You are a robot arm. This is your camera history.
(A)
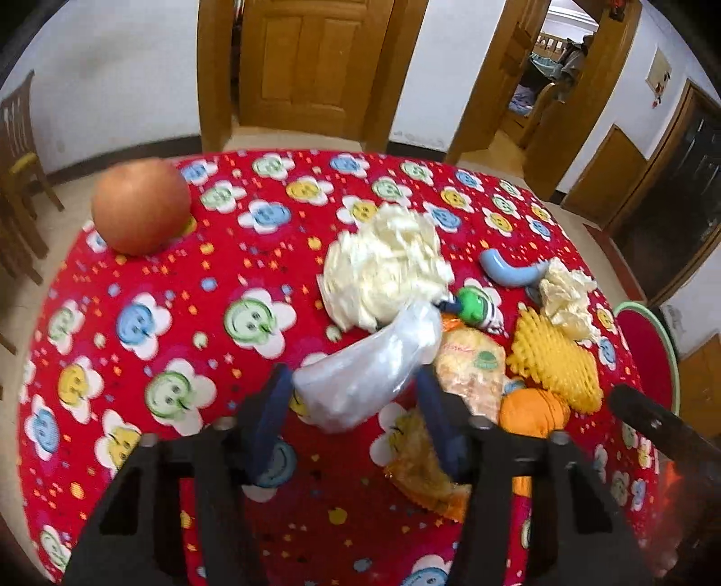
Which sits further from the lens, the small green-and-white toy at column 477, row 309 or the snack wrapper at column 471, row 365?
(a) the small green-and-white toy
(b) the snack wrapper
a
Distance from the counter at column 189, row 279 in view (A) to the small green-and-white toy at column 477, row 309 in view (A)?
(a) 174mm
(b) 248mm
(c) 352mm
a
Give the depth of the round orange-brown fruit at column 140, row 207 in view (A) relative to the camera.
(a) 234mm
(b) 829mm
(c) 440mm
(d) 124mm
d
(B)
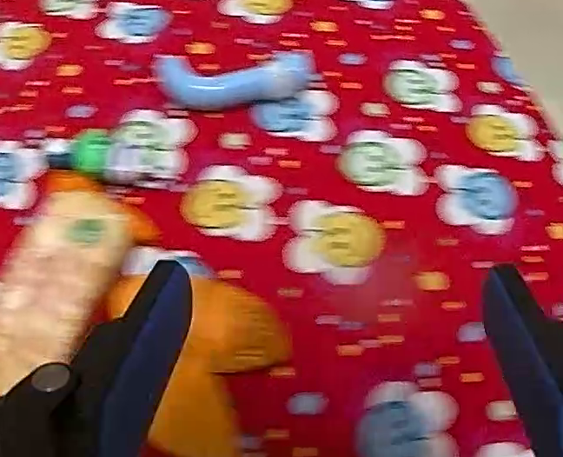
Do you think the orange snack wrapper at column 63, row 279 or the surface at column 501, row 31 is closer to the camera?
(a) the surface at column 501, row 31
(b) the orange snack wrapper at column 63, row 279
b
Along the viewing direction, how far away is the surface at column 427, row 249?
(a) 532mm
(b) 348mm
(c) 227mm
c
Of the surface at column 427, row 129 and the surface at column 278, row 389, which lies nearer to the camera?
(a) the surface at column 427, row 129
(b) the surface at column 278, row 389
b
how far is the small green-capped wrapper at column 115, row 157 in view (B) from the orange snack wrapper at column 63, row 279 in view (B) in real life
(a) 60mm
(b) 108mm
a
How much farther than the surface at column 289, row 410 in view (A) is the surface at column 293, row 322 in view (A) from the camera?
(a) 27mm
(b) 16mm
a
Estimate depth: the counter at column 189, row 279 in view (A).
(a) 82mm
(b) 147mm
b
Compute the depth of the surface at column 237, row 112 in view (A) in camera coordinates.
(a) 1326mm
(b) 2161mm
a
